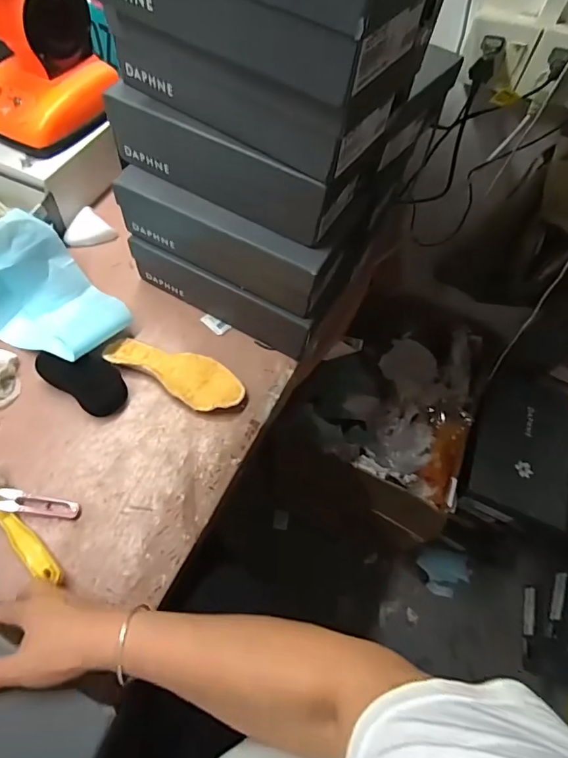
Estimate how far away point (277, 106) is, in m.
0.433
